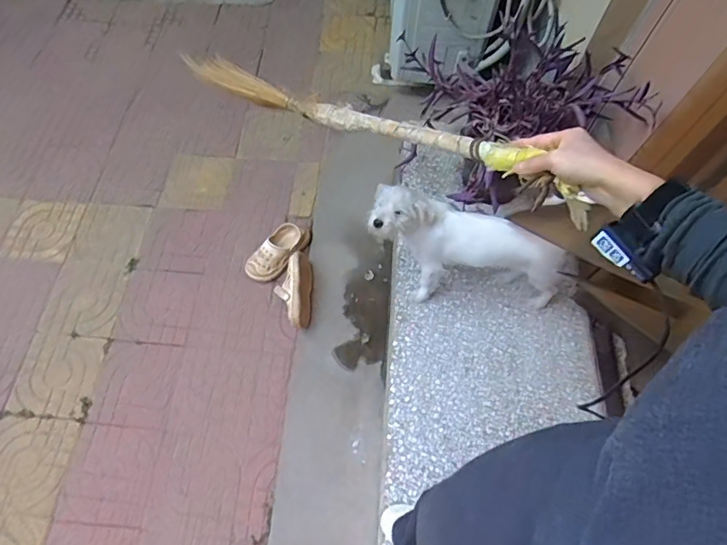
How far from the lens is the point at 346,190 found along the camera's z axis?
1.590 m

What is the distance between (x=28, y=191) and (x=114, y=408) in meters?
0.916

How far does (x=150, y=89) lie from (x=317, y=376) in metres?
1.503

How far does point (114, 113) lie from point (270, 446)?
4.708ft

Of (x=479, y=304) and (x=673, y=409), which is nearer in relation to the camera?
(x=673, y=409)

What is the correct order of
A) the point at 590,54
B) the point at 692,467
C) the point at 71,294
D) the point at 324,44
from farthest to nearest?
the point at 324,44 → the point at 71,294 → the point at 590,54 → the point at 692,467

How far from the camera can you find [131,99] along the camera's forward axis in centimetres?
193.1

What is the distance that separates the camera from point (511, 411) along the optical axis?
1289 mm

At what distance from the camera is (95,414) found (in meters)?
1.474

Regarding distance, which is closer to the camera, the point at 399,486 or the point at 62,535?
the point at 399,486

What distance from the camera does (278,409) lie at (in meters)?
1.470

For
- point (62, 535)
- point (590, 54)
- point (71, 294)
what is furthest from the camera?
point (71, 294)

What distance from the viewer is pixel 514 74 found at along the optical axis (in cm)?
127.1

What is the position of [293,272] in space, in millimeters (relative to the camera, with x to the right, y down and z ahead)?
(-218, -5, 1524)

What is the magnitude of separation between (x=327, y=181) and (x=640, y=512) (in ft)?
4.572

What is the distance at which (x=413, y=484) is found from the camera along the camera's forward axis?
1.225 m

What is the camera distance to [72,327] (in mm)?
1573

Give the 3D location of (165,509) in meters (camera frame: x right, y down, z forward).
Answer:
(-0.540, 0.636, 1.373)

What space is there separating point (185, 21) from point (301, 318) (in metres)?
1.568

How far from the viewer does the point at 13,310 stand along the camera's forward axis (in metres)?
1.599

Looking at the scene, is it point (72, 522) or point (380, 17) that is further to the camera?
point (380, 17)

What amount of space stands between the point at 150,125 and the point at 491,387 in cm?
156.8

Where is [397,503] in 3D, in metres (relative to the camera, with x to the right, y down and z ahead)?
(0.076, 0.529, 1.183)
